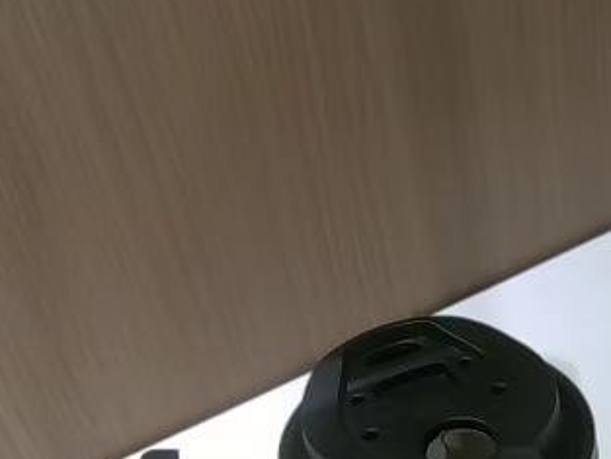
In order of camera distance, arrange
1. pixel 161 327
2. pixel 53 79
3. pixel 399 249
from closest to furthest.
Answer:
pixel 53 79 → pixel 161 327 → pixel 399 249

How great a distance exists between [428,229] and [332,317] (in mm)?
73

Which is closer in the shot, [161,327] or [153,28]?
[153,28]

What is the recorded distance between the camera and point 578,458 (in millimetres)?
183

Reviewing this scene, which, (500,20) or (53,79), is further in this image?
(500,20)

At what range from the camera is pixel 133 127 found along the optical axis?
1.131 feet

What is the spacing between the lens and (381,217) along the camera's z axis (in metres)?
0.417

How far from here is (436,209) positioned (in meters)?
0.432

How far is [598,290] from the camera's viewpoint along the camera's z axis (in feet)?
1.384

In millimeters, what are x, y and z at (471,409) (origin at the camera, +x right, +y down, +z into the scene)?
(43, 46, 193)

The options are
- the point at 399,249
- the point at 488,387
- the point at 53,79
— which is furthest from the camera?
the point at 399,249

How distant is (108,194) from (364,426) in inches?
7.73

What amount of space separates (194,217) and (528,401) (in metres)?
0.214

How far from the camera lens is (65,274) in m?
0.349

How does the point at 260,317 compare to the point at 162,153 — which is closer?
the point at 162,153

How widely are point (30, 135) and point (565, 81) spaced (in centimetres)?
29.1

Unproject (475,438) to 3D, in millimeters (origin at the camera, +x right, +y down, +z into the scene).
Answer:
(42, 52, 186)

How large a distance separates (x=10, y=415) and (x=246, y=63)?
0.198 meters

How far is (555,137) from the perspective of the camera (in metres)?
0.455

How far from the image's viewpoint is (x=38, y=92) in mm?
323

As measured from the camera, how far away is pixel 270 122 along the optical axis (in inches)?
14.69

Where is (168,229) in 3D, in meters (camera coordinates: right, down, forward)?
(-0.064, 0.001, 0.365)

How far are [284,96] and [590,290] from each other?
0.200 meters
